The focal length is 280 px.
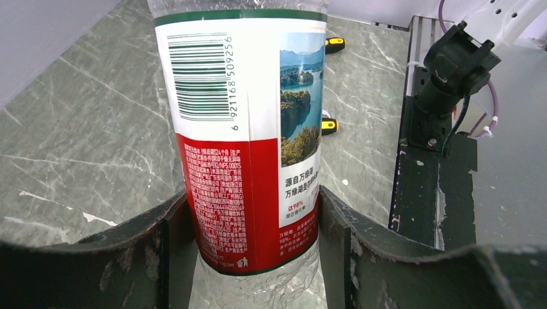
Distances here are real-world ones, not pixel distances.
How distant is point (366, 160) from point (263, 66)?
408mm

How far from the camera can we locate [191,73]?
8.3 cm

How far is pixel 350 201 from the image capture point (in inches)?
16.51

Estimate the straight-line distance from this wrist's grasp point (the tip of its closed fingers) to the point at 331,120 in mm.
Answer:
341

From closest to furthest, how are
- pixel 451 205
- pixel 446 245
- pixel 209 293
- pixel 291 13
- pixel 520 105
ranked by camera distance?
pixel 291 13, pixel 209 293, pixel 446 245, pixel 451 205, pixel 520 105

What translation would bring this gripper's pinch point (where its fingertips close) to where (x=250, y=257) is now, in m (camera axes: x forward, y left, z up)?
(-0.046, 0.002, -0.020)

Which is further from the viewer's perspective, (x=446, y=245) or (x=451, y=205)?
(x=451, y=205)

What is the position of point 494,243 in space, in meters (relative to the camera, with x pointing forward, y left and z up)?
(0.386, -0.311, -0.122)

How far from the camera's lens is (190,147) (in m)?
0.10

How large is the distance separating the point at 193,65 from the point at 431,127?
19.50 inches

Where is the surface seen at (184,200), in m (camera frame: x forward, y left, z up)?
(0.114, 0.036, -0.018)

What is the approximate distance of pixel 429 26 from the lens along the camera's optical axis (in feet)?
2.10

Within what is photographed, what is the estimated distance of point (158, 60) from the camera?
22.81 inches

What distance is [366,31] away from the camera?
634mm

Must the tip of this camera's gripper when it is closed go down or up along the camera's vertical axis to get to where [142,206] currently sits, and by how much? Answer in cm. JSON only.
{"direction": "down", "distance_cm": 5.7}

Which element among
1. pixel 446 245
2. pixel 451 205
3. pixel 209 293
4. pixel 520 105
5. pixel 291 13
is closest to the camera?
pixel 291 13

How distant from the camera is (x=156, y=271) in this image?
0.08 metres

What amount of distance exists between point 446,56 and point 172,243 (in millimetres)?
450

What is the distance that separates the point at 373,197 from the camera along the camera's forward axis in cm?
42.3

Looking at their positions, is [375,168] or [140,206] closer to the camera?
[140,206]

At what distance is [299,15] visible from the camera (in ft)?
0.27

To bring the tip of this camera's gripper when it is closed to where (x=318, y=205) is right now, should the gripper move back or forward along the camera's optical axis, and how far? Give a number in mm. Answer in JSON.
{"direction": "back", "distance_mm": 29}

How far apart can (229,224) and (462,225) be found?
0.42 meters

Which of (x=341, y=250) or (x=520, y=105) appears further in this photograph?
(x=520, y=105)

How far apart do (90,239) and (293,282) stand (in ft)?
1.07

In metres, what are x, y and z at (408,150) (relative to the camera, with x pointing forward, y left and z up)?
(0.466, -0.228, 0.010)

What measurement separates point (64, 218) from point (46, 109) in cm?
23.6
